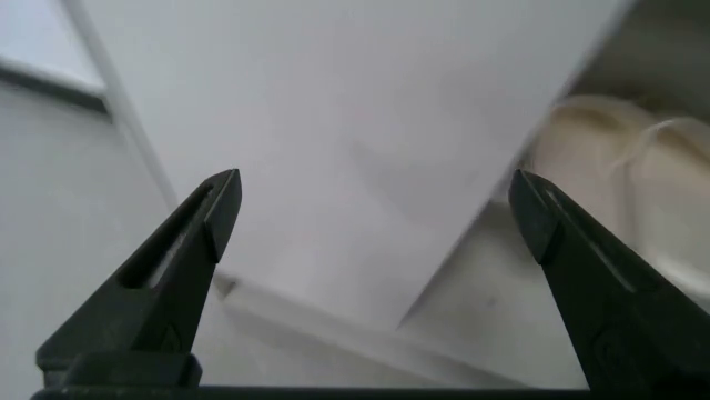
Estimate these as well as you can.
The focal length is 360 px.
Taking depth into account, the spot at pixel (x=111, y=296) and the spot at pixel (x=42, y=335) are 0.48m apart.
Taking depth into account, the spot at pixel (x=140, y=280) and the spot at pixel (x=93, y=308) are 0.01m apart.
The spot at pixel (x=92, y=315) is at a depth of 0.07m.
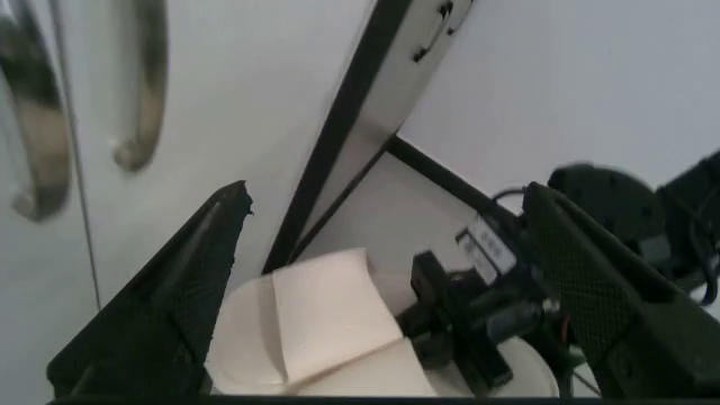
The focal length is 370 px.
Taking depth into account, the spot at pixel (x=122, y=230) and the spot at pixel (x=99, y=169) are 0.06m apart.
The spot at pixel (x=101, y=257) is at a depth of 0.25m.
